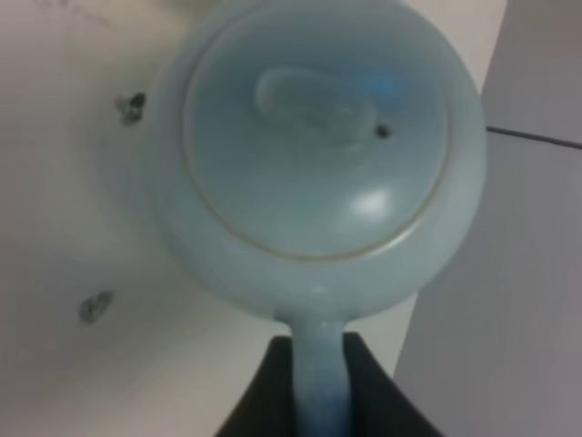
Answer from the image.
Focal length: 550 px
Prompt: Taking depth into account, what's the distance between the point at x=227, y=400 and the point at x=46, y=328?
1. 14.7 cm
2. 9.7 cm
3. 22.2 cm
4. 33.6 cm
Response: 2.

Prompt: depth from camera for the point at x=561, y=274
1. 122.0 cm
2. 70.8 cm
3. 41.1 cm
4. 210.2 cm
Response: 3.

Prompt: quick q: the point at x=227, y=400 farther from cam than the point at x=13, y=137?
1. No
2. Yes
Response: 2.

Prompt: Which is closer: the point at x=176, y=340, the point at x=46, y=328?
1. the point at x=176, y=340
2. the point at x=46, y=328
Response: 2.

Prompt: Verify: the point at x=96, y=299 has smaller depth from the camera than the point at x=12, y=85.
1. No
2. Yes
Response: 1.

